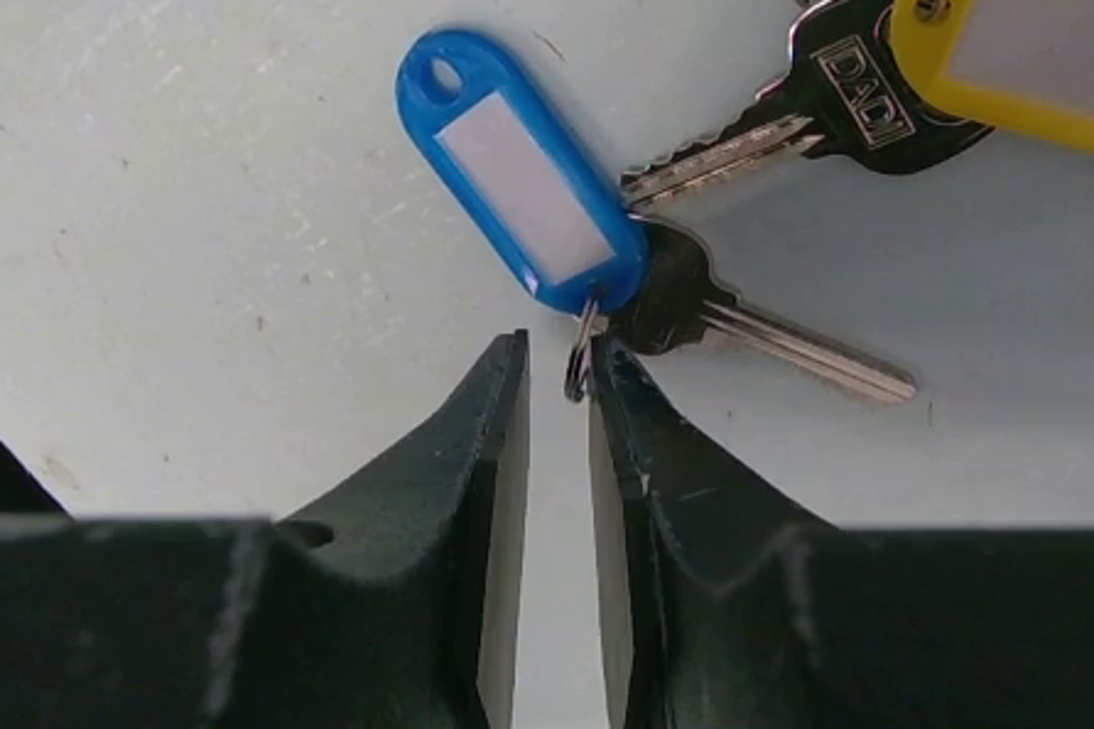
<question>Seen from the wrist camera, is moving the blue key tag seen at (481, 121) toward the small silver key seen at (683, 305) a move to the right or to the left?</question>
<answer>right</answer>
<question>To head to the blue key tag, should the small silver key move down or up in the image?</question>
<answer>up</answer>
